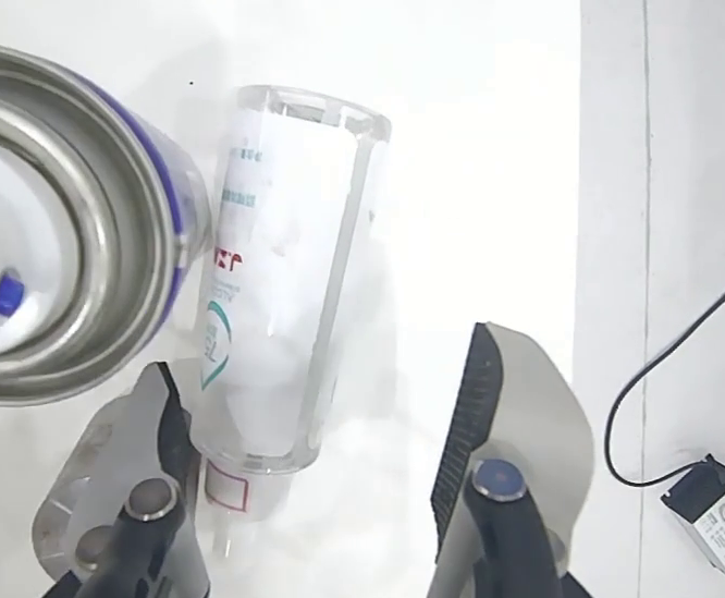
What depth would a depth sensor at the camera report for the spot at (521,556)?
~7.4 cm
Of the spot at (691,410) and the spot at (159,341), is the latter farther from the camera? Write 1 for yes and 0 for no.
0
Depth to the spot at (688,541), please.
~101.6 cm
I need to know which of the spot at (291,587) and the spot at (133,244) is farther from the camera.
The spot at (291,587)
